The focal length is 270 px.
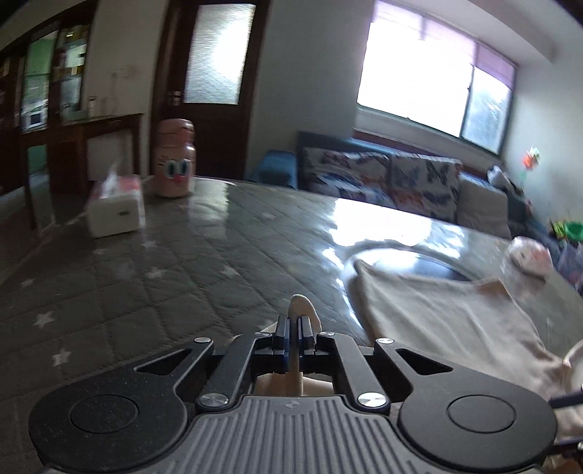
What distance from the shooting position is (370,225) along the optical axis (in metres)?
0.508

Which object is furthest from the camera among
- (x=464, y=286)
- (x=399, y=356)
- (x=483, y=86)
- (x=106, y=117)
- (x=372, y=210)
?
(x=483, y=86)

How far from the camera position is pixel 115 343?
190 millimetres

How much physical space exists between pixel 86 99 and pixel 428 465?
2.769 m

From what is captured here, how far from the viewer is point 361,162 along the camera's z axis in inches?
68.76

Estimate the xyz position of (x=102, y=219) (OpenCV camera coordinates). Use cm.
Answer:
(-27.0, -5.3, 31.2)

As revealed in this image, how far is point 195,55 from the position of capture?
5.830ft

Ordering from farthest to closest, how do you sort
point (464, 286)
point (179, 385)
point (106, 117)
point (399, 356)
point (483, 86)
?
point (483, 86) > point (106, 117) > point (464, 286) > point (399, 356) > point (179, 385)

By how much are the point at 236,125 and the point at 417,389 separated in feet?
7.490

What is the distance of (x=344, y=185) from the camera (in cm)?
165.3

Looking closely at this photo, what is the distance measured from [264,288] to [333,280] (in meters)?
0.087

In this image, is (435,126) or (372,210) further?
(435,126)

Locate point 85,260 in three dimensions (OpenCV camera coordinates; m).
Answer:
(-0.267, 0.004, 0.273)

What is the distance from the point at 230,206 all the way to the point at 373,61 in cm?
264.9

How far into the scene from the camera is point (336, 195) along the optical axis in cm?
156.6

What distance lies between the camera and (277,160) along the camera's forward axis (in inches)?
58.47

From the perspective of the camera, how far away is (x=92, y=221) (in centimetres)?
30.5

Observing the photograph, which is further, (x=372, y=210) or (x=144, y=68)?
(x=144, y=68)

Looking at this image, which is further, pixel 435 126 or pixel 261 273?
pixel 435 126

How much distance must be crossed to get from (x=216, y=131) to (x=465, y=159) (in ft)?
8.417

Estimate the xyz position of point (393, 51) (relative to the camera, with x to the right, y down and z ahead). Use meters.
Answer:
(1.031, -2.101, 2.041)

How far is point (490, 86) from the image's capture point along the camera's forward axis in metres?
2.055

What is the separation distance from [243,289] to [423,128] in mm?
2791
